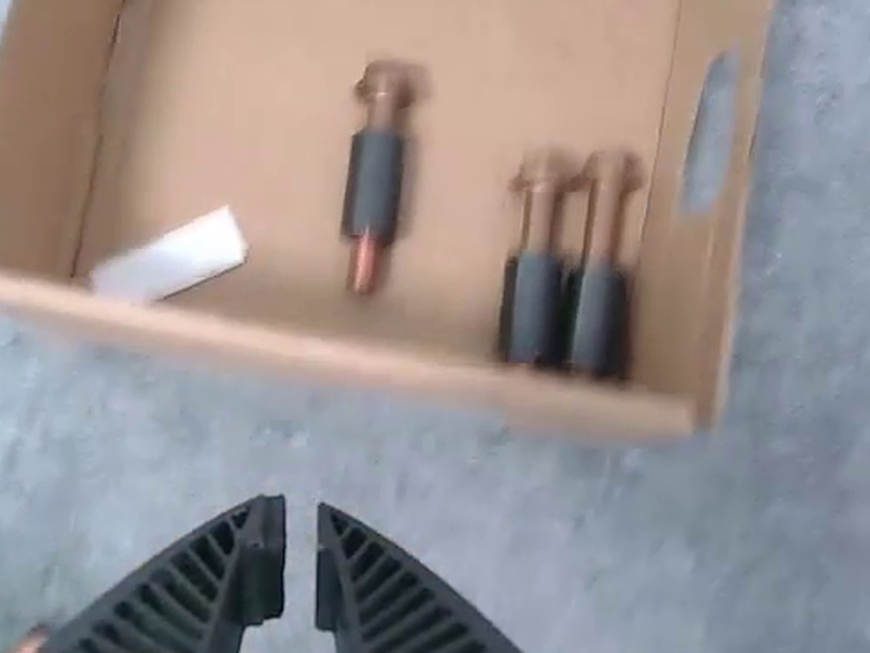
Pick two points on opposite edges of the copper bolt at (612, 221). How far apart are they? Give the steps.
Physical span ≈ 3.5 cm
Opposite edges: (612, 150), (612, 262)
Apparent span = 262 - 150 = 112 px
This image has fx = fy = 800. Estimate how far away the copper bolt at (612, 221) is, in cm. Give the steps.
Distance = focal length * physical span / apparent span = 800 * 3.5 / 112 = 25.0 cm
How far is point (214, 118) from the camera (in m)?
0.270
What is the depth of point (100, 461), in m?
0.259
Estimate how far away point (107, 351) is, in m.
0.263
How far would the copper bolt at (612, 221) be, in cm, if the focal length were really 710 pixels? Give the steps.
Distance = focal length * physical span / apparent span = 710 * 3.5 / 112 = 22.2 cm
